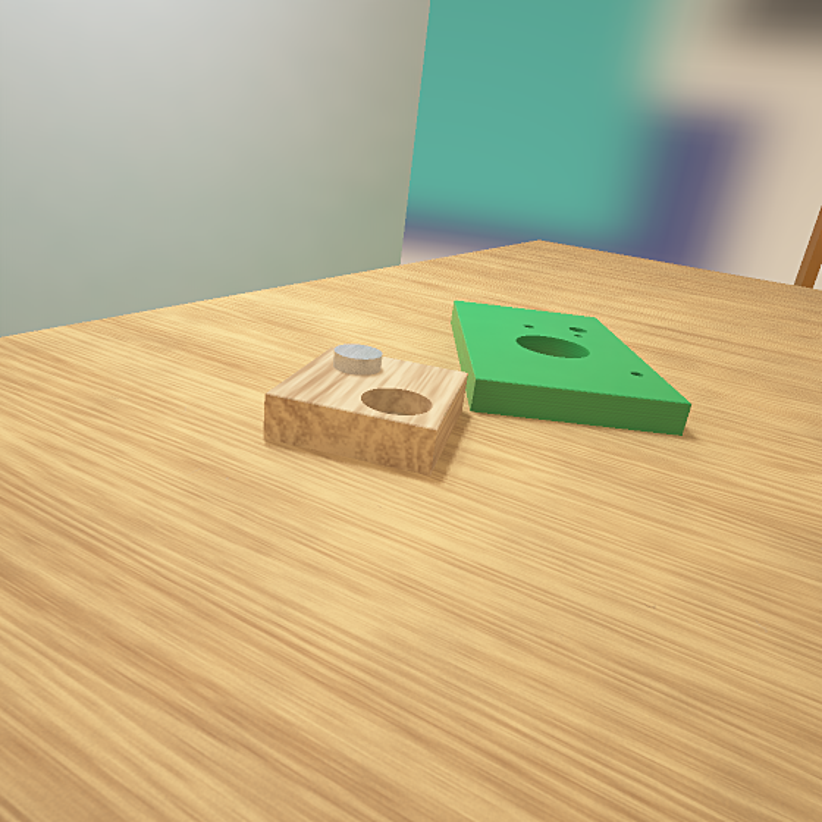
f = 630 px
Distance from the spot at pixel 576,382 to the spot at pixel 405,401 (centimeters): 10.3 cm
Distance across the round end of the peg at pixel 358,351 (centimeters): 2.4 cm
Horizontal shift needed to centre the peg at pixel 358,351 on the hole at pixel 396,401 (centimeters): 4.5 cm
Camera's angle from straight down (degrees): 68°
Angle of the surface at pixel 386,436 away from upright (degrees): 0°
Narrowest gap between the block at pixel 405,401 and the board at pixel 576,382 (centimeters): 0.4 cm
